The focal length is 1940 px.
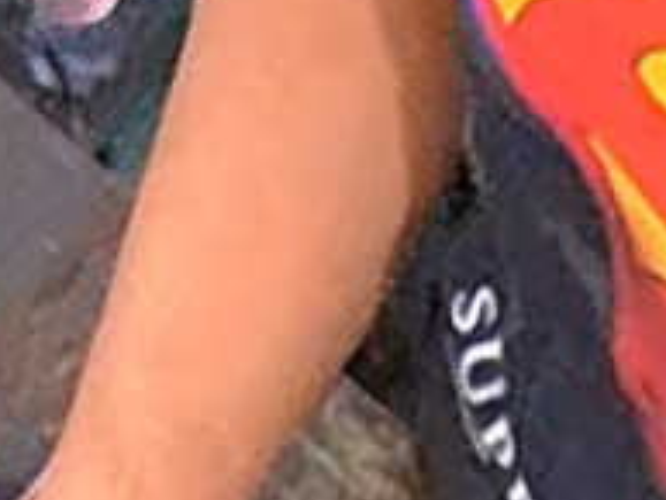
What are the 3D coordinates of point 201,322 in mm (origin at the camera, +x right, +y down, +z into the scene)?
(-32, 18, 481)

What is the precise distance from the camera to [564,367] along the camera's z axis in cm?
42.5

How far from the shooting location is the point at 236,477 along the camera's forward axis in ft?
1.607

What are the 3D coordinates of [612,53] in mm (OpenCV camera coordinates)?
(48, -34, 339)

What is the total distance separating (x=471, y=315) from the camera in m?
0.458

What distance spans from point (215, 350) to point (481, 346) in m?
0.069

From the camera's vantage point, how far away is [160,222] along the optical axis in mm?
496

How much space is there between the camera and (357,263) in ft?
1.608

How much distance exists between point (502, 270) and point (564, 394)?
3.7 centimetres

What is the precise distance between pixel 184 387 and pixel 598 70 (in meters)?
0.171

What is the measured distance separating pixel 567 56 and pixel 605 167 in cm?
3.2

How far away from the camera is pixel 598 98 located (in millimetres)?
357

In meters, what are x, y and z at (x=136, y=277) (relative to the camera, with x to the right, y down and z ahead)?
(-0.050, 0.007, 0.497)

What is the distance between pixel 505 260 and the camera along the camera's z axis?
1.464ft

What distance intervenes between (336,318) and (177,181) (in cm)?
5.3

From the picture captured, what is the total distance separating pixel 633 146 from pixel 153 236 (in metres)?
0.172

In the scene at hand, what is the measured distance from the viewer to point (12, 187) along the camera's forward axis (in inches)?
24.97

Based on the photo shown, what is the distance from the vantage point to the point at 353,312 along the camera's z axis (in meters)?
0.502
